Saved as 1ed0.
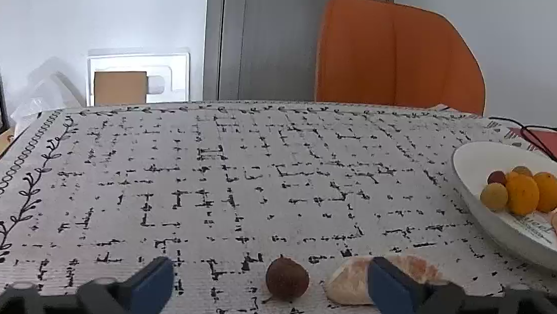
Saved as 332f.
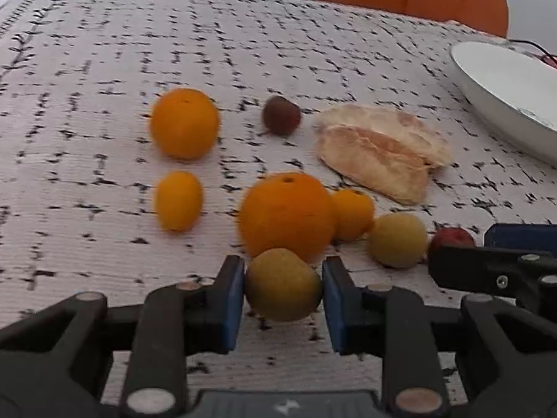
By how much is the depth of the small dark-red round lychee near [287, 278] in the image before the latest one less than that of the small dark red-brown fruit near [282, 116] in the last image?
71 millimeters
